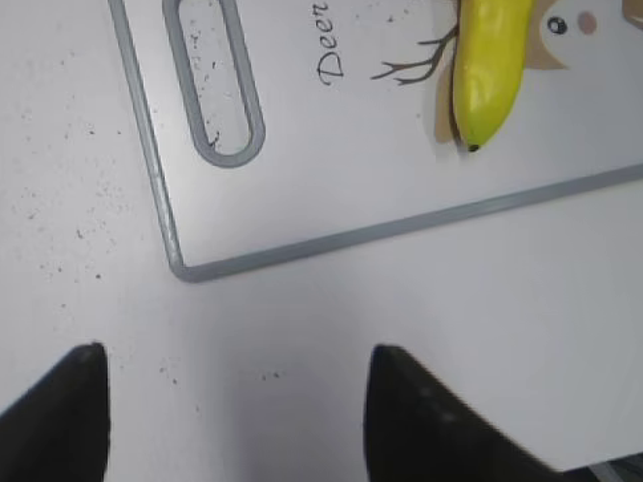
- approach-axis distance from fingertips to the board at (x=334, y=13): 274 millimeters
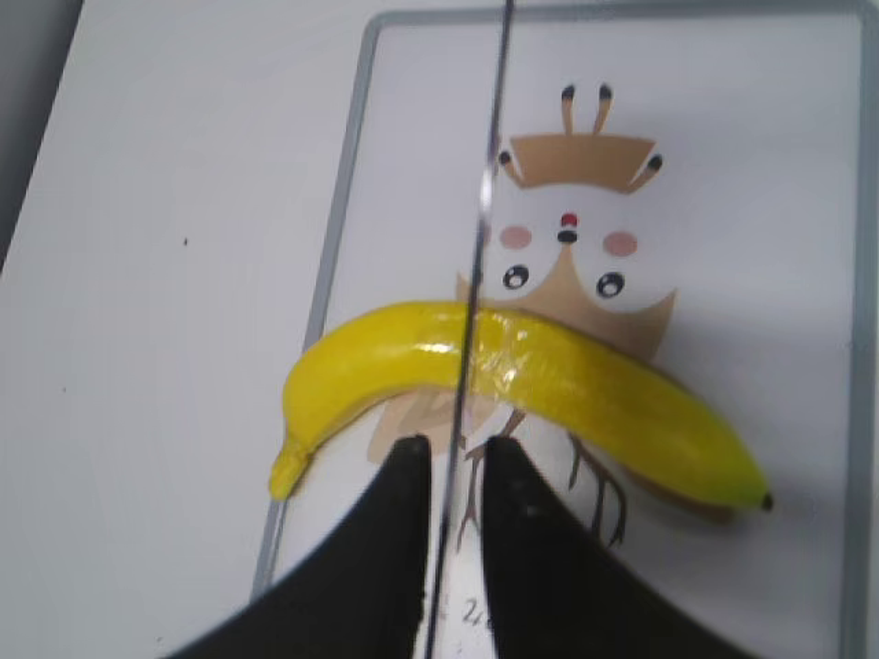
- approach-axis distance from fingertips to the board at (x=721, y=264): 140 millimeters
